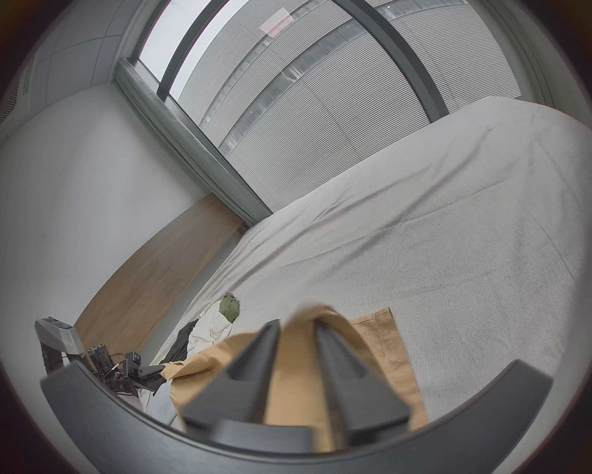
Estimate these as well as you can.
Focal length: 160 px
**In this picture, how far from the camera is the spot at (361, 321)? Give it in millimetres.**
188 millimetres

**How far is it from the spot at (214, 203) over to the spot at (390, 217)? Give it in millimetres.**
1307 millimetres

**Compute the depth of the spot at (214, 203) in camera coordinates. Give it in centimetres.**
124 centimetres

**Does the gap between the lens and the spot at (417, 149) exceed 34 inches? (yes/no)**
No

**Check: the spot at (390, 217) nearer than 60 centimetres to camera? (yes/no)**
Yes

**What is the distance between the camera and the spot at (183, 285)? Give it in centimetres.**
86 centimetres

